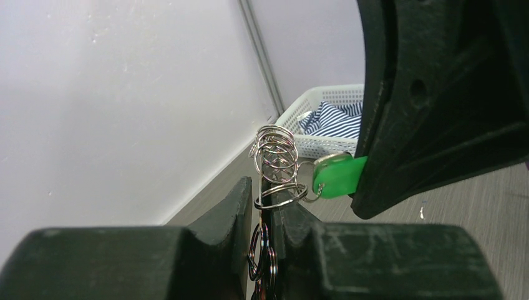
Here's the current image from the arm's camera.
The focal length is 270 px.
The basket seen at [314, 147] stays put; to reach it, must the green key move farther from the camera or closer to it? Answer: farther
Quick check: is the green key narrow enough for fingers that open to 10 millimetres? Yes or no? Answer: no
